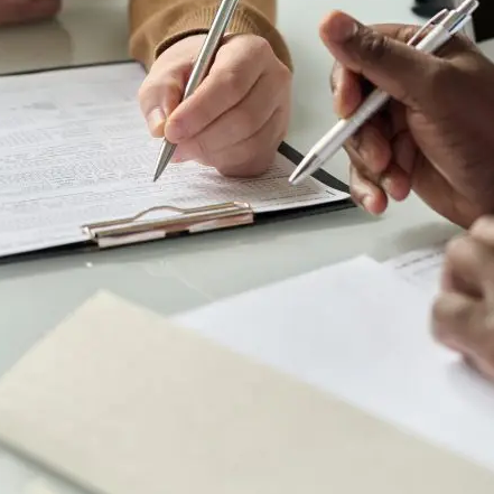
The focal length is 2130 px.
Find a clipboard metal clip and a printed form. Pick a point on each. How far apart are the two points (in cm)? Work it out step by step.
Clipboard metal clip: at (168, 222), depth ~ 120.5 cm
Printed form: at (50, 156), depth ~ 130.2 cm
Difference in the image plane ~ 7.9 cm
Depth difference = 130.2 - 120.5 = 9.7 cm
Total distance = sqrt(difference in the image plane**2 + depth difference**2) = sqrt(7.9**2 + 9.7**2) = 12.5 cm
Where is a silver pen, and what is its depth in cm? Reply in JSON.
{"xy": [205, 57], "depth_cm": 130.6}
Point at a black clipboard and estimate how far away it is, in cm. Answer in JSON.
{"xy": [91, 243], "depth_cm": 118.9}
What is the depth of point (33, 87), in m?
1.44
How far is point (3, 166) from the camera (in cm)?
128.3
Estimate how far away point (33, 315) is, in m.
1.12
